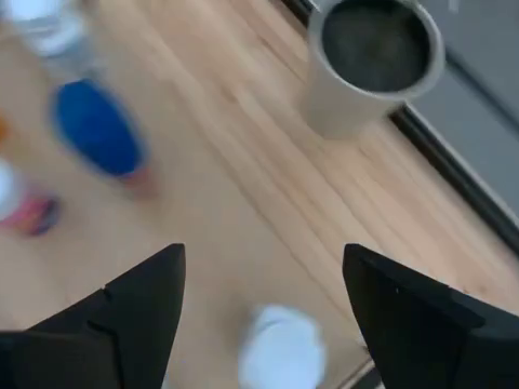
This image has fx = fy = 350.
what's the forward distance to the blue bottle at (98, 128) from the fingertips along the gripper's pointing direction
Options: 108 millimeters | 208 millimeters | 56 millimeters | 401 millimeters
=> 108 millimeters
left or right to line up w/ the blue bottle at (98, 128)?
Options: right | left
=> left
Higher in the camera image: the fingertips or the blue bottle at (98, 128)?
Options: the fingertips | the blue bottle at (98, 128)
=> the blue bottle at (98, 128)
